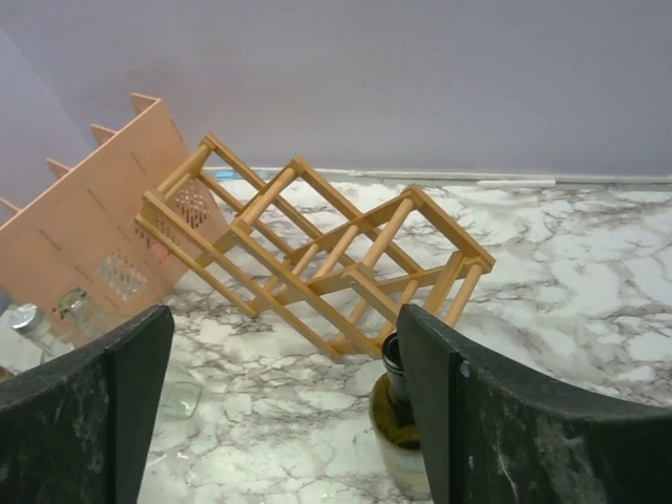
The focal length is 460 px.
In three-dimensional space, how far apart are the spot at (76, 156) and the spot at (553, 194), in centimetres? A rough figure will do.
97

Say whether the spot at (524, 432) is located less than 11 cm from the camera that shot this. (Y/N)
Y.

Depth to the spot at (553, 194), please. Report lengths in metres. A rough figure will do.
0.75

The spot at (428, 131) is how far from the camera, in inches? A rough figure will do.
30

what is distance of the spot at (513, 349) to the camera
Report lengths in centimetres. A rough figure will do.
60

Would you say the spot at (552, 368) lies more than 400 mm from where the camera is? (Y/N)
Y.

